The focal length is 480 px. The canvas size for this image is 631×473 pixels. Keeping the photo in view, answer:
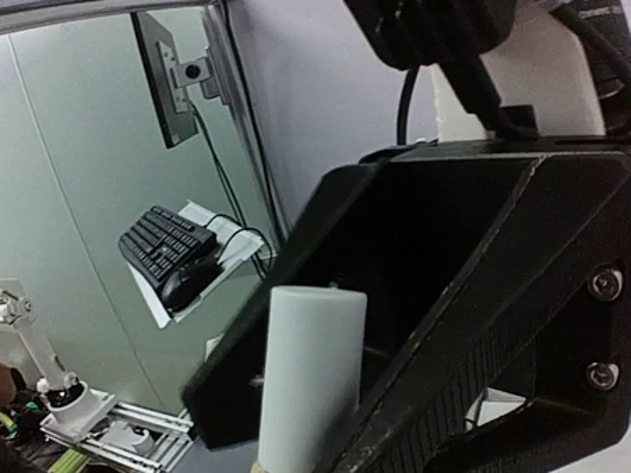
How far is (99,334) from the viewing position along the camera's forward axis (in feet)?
6.34

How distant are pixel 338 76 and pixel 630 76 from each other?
23.99 inches

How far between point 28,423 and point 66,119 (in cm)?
179.9

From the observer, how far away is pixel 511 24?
93 millimetres

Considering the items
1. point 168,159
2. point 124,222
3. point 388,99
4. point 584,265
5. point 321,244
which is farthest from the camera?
point 124,222

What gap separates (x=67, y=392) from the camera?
940 mm

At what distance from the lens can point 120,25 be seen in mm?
1222

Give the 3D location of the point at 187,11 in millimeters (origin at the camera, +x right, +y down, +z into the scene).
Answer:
(-205, -366, 705)

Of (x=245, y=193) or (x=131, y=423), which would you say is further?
(x=131, y=423)

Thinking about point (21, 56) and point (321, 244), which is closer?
point (321, 244)

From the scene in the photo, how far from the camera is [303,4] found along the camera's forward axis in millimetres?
647

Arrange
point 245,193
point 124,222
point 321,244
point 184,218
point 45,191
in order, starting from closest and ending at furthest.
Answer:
point 321,244
point 245,193
point 184,218
point 124,222
point 45,191

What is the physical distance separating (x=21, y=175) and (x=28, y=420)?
145.0cm

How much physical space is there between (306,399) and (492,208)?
6.2 centimetres

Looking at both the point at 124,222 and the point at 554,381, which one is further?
the point at 124,222

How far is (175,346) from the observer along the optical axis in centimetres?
172.3

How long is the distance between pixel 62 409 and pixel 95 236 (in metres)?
0.86

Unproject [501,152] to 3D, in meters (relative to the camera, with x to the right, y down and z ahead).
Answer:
(0.041, -0.019, 0.101)

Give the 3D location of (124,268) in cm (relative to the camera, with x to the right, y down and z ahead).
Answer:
(-69.1, 11.2, 165.0)

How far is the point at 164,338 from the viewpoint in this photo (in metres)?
1.73

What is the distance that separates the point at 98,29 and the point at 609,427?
1.53m

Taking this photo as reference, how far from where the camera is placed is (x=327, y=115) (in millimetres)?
707

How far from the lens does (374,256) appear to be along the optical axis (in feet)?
0.42
